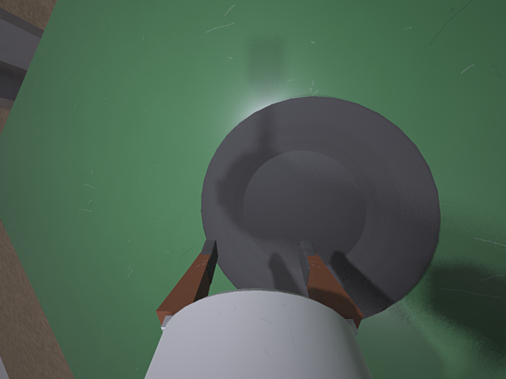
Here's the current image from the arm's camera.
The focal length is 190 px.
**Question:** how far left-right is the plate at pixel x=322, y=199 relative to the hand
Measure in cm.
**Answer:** 7 centimeters to the right

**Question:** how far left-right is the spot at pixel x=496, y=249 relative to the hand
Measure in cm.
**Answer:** 20 centimeters to the right

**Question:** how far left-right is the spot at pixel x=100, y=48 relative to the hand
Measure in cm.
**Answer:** 26 centimeters to the left

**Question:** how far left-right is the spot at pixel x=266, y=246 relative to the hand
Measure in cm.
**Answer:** 1 centimeter to the right

